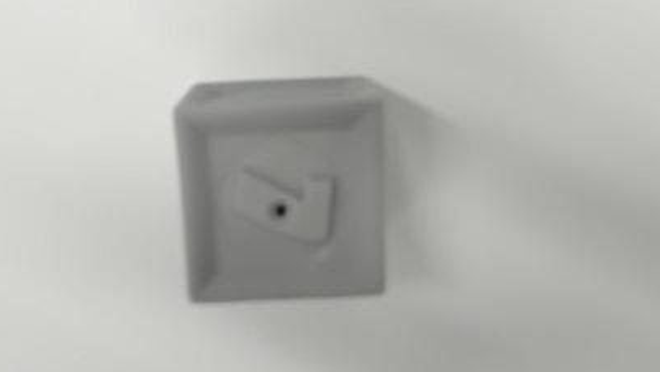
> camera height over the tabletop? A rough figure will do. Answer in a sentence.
It's 26 cm up.
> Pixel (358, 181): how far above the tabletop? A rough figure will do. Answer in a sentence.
Its height is 5 cm.
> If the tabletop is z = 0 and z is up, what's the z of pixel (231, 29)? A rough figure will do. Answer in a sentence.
It's 0 cm up.
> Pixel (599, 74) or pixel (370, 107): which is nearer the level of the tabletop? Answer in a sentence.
Pixel (599, 74) is lower.
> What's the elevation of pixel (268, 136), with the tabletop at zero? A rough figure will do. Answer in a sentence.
It's 5 cm up.
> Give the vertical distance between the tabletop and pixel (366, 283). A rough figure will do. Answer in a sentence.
It's 5 cm up.
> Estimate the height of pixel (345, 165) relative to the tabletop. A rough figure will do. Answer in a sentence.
Its height is 5 cm.
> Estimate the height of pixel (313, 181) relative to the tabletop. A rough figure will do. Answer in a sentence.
Its height is 5 cm.
